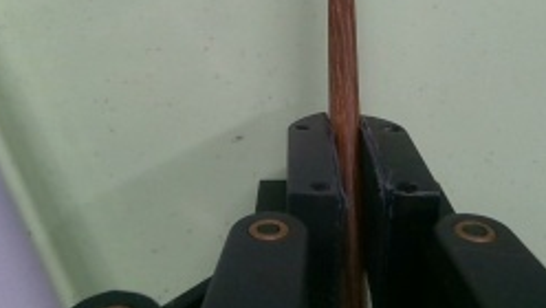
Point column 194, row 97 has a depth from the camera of 12 cm.
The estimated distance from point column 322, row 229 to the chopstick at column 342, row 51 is 5 cm.
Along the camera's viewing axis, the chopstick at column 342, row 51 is 11 cm out.
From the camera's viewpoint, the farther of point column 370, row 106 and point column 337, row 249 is point column 370, row 106.
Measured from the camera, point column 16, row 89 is 11 cm away.
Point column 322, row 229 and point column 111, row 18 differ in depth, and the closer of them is point column 322, row 229.
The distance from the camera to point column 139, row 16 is 12 cm.
